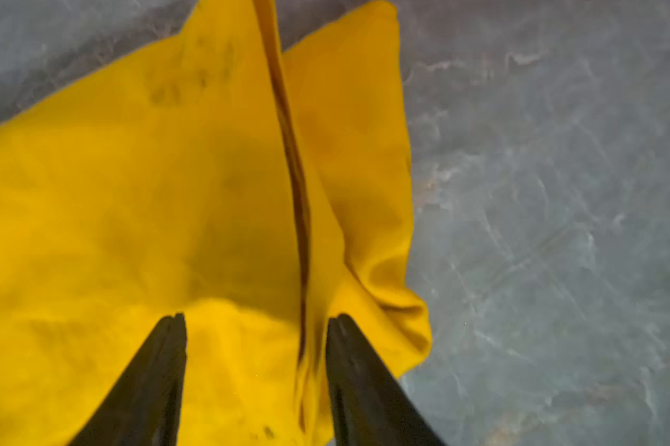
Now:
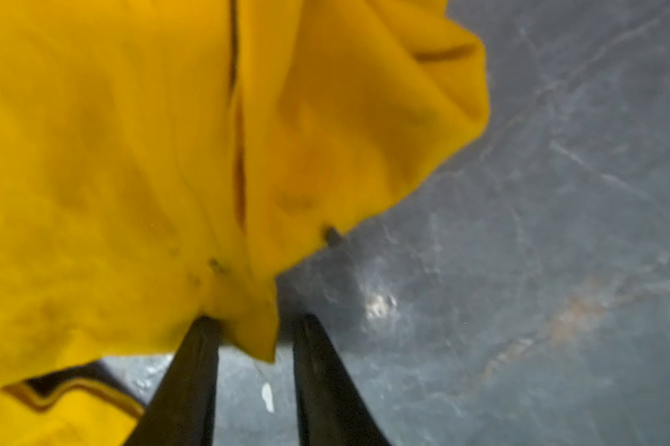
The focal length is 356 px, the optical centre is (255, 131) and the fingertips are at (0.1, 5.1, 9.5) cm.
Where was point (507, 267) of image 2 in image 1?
[453, 409]
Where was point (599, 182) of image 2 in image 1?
[505, 354]
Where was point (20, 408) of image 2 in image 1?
out of view
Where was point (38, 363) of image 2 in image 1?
out of view
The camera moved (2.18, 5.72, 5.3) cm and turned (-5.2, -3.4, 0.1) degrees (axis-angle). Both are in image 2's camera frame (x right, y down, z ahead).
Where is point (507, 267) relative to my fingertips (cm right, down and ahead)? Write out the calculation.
Match in image 1: (453, 409)
Lens distortion: small, but non-square pixels can throw off triangulation
Estimated depth ≈ 9.2 cm
Right of the camera ≈ 6.5 cm
Down from the camera ≈ 3.3 cm
Offset = (right, down, depth) − fingertips = (6.5, 3.3, 9.2) − (0.1, 5.1, 9.5) = (6.4, -1.8, -0.3) cm
Between the fingers? no
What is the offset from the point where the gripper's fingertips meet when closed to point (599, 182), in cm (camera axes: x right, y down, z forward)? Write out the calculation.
Match in image 1: (505, 354)
Lens distortion: small, but non-square pixels can throw off triangulation
Estimated depth ≈ 8.7 cm
Right of the camera = (x − centre x) × depth ÷ focal length = (599 − 255) × 8.7 ÷ 356 = 8.4 cm
Down from the camera = (y − centre y) × depth ÷ focal length = (182 − 131) × 8.7 ÷ 356 = 1.2 cm
Offset = (right, down, depth) − fingertips = (8.4, 1.2, 8.7) − (0.1, 5.1, 9.5) = (8.3, -3.9, -0.8) cm
Between the fingers? no
